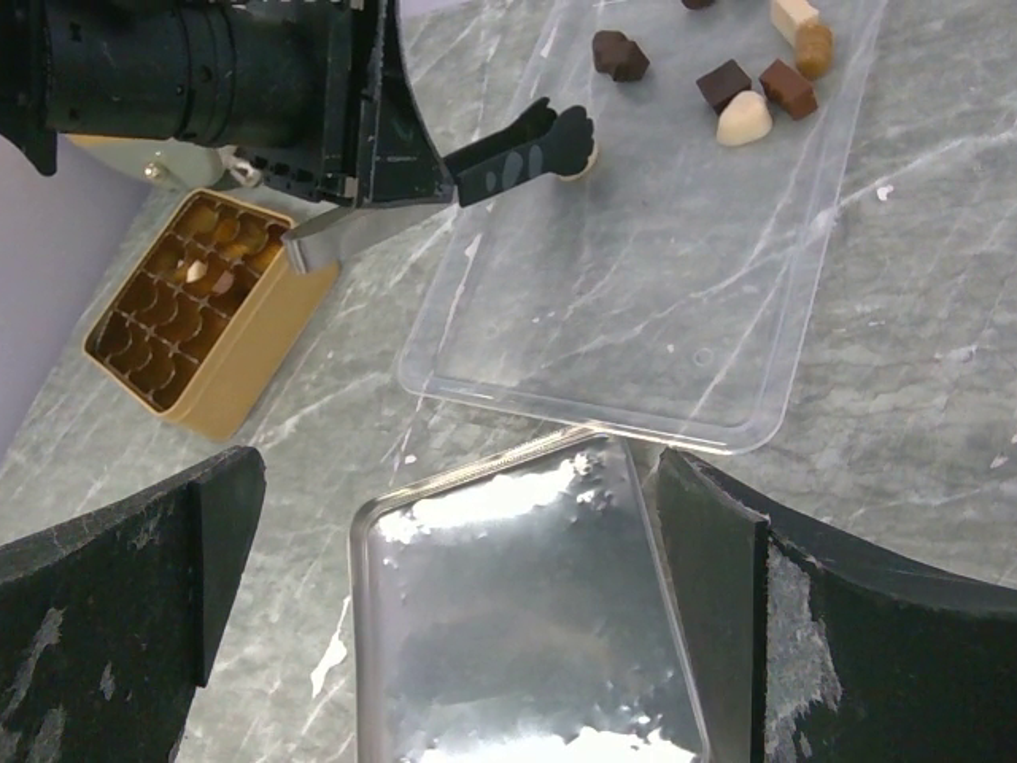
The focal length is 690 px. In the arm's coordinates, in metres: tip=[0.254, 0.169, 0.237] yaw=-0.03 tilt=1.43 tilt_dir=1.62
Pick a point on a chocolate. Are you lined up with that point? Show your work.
Chocolate: at (787, 88)
Where the gripper would land, going straight down: (709, 639)
Error right in the picture ≈ 0.101 m
Error up in the picture ≈ 0.299 m
Picture right, in the arm's axes = (cos(yaw), sin(yaw)) = (cos(-0.03), sin(-0.03)) = (1.000, -0.030)
Picture up, in the arm's axes = (-sin(yaw), cos(yaw)) = (0.030, 1.000)
Move = error right · picture right + error up · picture up = 0.101 · (1.000, -0.030) + 0.299 · (0.030, 1.000) = (0.110, 0.296) m
New position = tip + move = (0.254, 0.169) + (0.110, 0.296) = (0.364, 0.465) m
Distance to move = √(0.110² + 0.296²) = 0.316 m
Lined up (within 0.02 m)? 0.316 ≥ 0.02, so no
